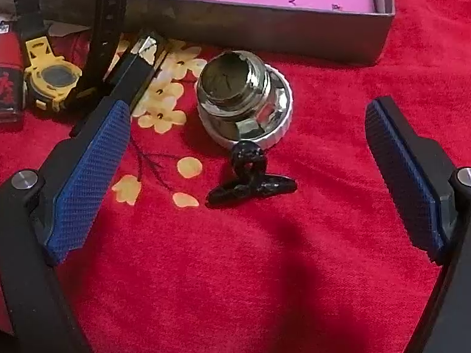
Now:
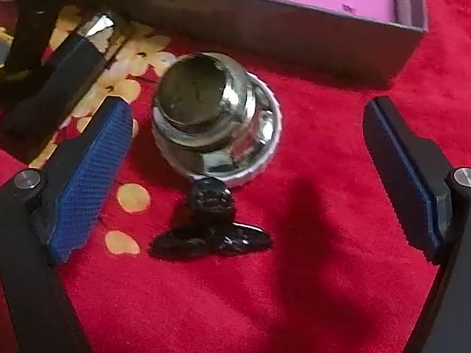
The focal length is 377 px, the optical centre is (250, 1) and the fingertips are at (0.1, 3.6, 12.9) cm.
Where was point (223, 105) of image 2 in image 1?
[247, 84]
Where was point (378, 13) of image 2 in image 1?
[361, 7]
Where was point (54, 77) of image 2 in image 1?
[116, 89]
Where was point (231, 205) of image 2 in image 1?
[263, 155]
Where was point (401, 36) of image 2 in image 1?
[379, 22]
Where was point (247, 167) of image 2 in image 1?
[271, 130]
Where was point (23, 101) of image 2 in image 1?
[92, 112]
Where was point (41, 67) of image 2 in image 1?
[103, 83]
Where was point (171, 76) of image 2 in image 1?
[207, 70]
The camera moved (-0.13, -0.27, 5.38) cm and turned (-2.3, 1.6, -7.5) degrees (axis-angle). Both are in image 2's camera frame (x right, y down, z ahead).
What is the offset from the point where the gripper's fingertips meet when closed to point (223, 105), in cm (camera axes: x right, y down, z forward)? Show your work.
Same point in image 1: (247, 84)
Lens distortion: small
Without the rotation = (247, 84) rotated by (2.3, -1.6, 7.5) degrees = (227, 67)
Shift in y = 67 - 105 = -38 px
Pixels from centre = 67 - 1 = 66 px
Depth = (focal length · move down - pixels from centre · move ahead) / shift = (377 · (-0.27) - 66 · 5.38) / (-38) = (-101.79 - 355.08) / (-38) = -456.87 / (-38) = 12.0 cm
Right of the camera = (x - centre x) · depth / focal length = (223 - 250) · 12.0 / 377 = -0.9 cm
Down from the camera = (y - centre y) · depth / focal length = (105 - 1) · 12.0 / 377 = 3.3 cm
From the fingertips = (right, down, depth) - fingertips = (-0.9, 3.3, 12.0) - (0.1, 3.6, 12.9) = (-1.0, -0.3, -0.9) cm
Between the fingers? yes
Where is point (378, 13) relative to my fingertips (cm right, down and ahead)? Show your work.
Same point in image 1: (361, 7)
Lens distortion: small
Without the rotation = (361, 7) rotated by (2.3, -1.6, 7.5) degrees = (349, 6)
Shift in x = 349 - 378 = -29 px
Pixels from centre = 349 - 250 = 99 px
Depth = (focal length · move right - pixels from centre · move ahead) / shift = (377 · (-0.13) - 99 · 5.38) / (-29) = (-49.01 - 532.62) / (-29) = -581.63 / (-29) = 20.1 cm
Right of the camera ≈ 7.1 cm
Down from the camera ≈ 0.7 cm
From the fingertips = (right, down, depth) - fingertips = (7.1, 0.7, 20.1) - (0.1, 3.6, 12.9) = (7.0, -2.9, 7.2) cm
Between the fingers? no
